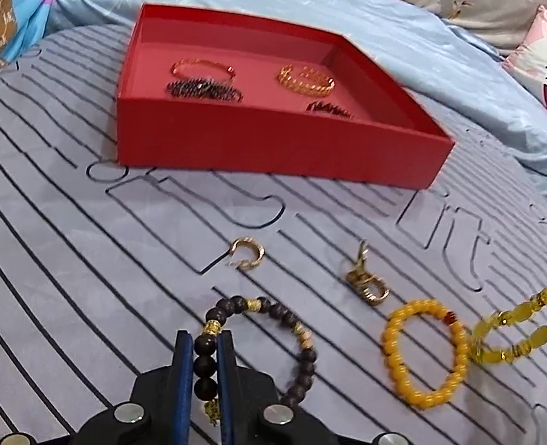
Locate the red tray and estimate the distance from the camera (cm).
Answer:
[282,147], 23.2 cm

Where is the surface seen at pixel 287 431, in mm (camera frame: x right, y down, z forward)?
(4, 44, 70)

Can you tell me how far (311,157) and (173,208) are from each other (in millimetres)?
97

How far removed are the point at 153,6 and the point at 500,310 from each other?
0.427 metres

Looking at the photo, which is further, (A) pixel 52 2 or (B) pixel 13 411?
(A) pixel 52 2

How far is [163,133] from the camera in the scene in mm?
204

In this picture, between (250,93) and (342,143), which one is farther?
(250,93)

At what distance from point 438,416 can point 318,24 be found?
505 mm

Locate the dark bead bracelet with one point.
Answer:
(307,351)

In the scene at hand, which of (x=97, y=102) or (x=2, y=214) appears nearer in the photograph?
(x=2, y=214)

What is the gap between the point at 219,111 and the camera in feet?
0.662

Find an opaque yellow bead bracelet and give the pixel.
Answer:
(424, 359)

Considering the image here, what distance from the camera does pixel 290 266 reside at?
0.199m

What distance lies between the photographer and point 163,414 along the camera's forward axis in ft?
0.245

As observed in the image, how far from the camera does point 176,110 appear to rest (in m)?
0.195

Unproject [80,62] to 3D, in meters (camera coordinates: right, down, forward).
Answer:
(-0.182, -0.162, 0.307)

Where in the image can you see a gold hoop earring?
(247, 253)

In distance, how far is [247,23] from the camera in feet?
1.260

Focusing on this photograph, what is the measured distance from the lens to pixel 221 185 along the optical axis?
0.746 feet

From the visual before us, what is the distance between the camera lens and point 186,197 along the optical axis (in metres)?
0.211

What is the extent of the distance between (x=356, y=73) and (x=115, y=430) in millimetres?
410
